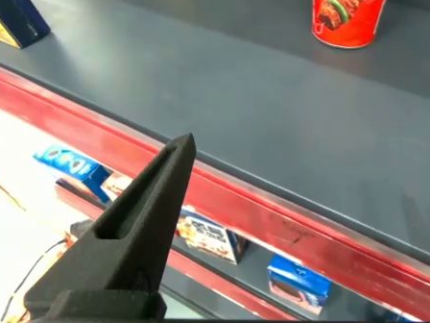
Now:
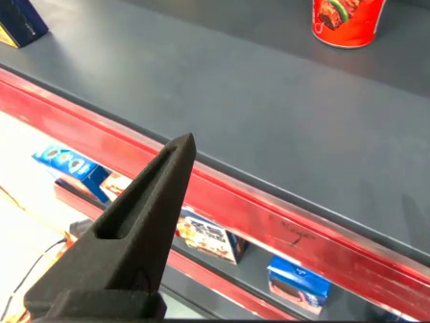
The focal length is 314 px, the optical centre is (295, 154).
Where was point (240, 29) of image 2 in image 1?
[240, 29]
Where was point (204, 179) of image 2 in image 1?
[206, 178]
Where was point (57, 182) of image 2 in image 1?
[58, 182]
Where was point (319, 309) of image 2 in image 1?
[319, 309]
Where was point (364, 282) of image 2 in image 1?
[364, 280]
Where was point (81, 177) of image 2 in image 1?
[81, 177]
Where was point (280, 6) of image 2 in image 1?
[280, 6]
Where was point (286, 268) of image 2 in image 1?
[286, 268]
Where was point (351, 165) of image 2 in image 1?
[351, 165]
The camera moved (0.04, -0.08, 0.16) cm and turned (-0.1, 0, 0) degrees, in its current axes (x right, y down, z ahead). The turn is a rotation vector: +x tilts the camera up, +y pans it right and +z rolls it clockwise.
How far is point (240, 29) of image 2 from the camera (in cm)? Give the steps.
Match in image 1: (240, 29)
Lens distortion: small
Corrected for the turn = (240, 29) rotated by (0.1, 0, 0) degrees = (240, 28)
Disparity in y = 28 - 29 = -1 px, too small to triangulate
Depth by eye ≈ 33.0 cm
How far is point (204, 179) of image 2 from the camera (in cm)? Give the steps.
Match in image 1: (206, 178)
Lens distortion: small
Corrected for the turn = (206, 178) rotated by (0.1, 0, 0) degrees = (206, 177)
Disparity in x = 206 - 204 = 2 px, too small to triangulate
Depth by eye ≈ 23.5 cm
